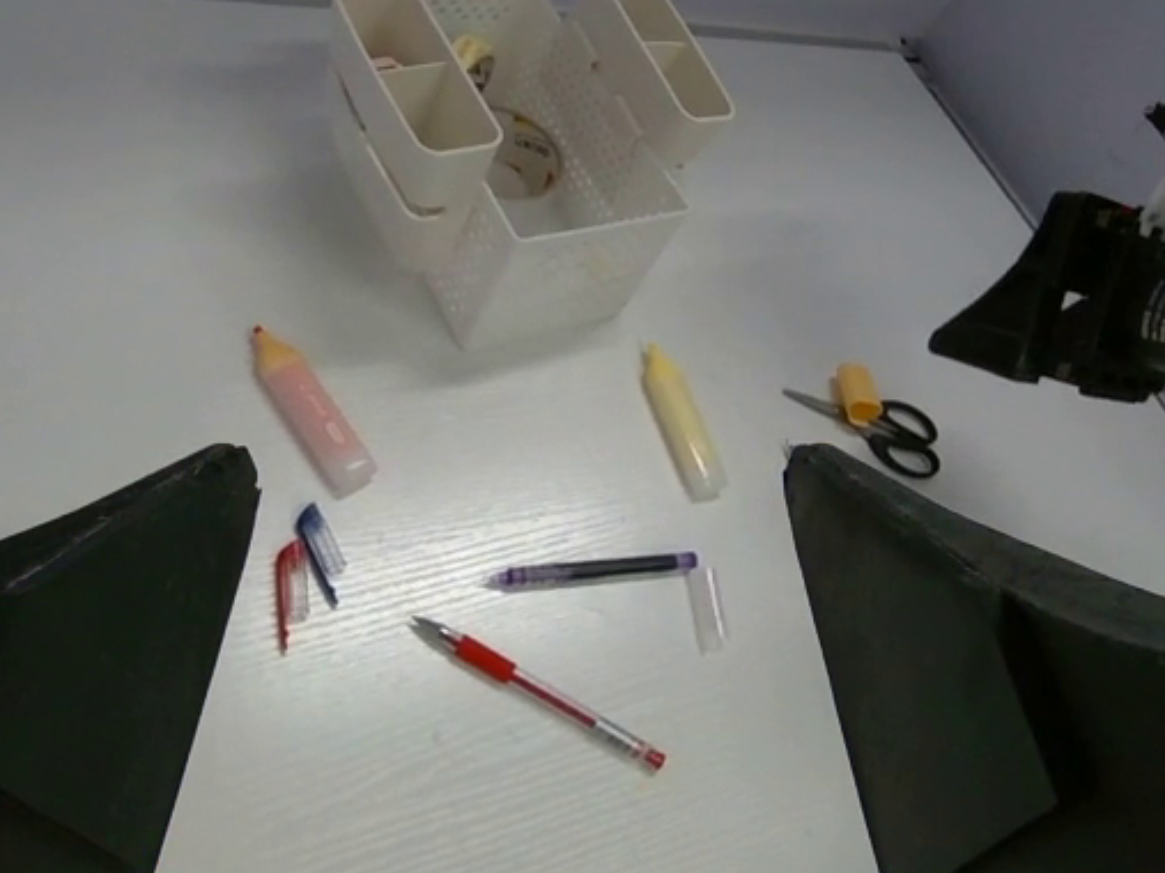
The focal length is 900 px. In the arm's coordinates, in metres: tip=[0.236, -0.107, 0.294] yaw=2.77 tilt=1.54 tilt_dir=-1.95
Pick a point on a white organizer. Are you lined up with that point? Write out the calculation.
White organizer: at (616, 79)
Spot straight below the gripper: (307, 800)
Error right in the picture ≈ 0.107 m
Error up in the picture ≈ 0.376 m
Picture right, in the arm's axes = (cos(yaw), sin(yaw)) = (cos(2.77), sin(2.77)) = (-0.932, 0.363)
Picture up, in the arm's axes = (-sin(yaw), cos(yaw)) = (-0.363, -0.932)
Move = error right * picture right + error up * picture up = 0.107 * (-0.932, 0.363) + 0.376 * (-0.363, -0.932) = (-0.236, -0.312) m
Target = tip + move = (0.236, -0.107) + (-0.236, -0.312) = (0.000, -0.419) m
Length of the move = sqrt((-0.236)^2 + (-0.312)^2) = 0.391 m
Lined up (within 0.02 m)? 0.391 >= 0.02, so no
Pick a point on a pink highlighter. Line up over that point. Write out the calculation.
Pink highlighter: at (334, 446)
Spot straight below the gripper: (307, 800)
Error right in the picture ≈ -0.012 m, ignoring height (the point only appears right of the landing spot because of the viewpoint)
Error up in the picture ≈ 0.158 m
Picture right, in the arm's axes = (cos(yaw), sin(yaw)) = (cos(2.77), sin(2.77)) = (-0.932, 0.363)
Picture up, in the arm's axes = (-sin(yaw), cos(yaw)) = (-0.363, -0.932)
Move = error right * picture right + error up * picture up = -0.012 * (-0.932, 0.363) + 0.158 * (-0.363, -0.932) = (-0.046, -0.152) m
Target = tip + move = (0.236, -0.107) + (-0.046, -0.152) = (0.190, -0.259) m
Length of the move = sqrt((-0.046)^2 + (-0.152)^2) = 0.159 m
Lined up already (within 0.02 m)? 0.159 >= 0.02, so no
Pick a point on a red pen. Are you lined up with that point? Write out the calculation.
Red pen: at (467, 649)
Spot straight below the gripper: (307, 800)
Error right in the picture ≈ 0.062 m
Error up in the picture ≈ 0.067 m
Picture right, in the arm's axes = (cos(yaw), sin(yaw)) = (cos(2.77), sin(2.77)) = (-0.932, 0.363)
Picture up, in the arm's axes = (-sin(yaw), cos(yaw)) = (-0.363, -0.932)
Move = error right * picture right + error up * picture up = 0.062 * (-0.932, 0.363) + 0.067 * (-0.363, -0.932) = (-0.082, -0.040) m
Target = tip + move = (0.236, -0.107) + (-0.082, -0.040) = (0.154, -0.147) m
Length of the move = sqrt((-0.082)^2 + (-0.040)^2) = 0.091 m
Lined up (within 0.02 m)? 0.091 >= 0.02, so no
